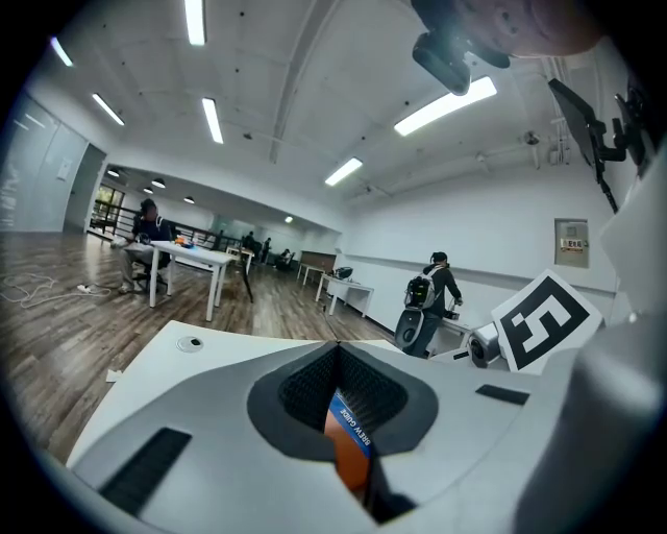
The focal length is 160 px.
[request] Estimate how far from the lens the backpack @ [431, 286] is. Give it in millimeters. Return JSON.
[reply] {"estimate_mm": 1495}
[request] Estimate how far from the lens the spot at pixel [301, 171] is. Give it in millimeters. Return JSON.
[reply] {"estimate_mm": 4013}
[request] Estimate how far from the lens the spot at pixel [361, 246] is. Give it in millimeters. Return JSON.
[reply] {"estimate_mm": 4267}
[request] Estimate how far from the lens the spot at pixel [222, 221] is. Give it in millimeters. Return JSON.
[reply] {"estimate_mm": 4790}
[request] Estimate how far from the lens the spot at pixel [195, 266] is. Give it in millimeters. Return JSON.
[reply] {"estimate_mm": 3206}
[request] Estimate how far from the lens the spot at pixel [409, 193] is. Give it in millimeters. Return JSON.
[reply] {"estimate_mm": 3121}
